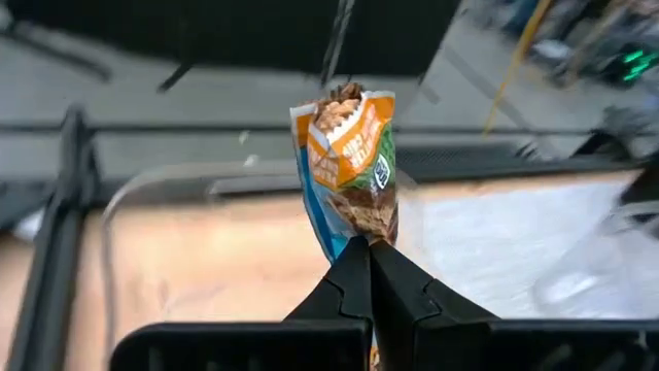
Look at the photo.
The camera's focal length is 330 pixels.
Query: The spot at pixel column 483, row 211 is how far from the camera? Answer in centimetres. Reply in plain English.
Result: The spot at pixel column 483, row 211 is at a depth of 39.1 cm.
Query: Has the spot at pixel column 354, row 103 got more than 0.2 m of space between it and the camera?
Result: Nope.
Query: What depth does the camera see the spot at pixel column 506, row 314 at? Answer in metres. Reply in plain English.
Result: The camera is separated from the spot at pixel column 506, row 314 by 0.301 m.
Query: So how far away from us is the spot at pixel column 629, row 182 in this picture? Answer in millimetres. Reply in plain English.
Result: The z-distance from the camera to the spot at pixel column 629, row 182 is 492 mm.
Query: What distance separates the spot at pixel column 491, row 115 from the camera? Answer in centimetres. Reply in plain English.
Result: The camera sees the spot at pixel column 491, row 115 at a depth of 261.9 cm.
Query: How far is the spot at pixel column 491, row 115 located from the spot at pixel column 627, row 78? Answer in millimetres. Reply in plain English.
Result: The Euclidean distance from the spot at pixel column 491, row 115 to the spot at pixel column 627, row 78 measures 2568 mm.
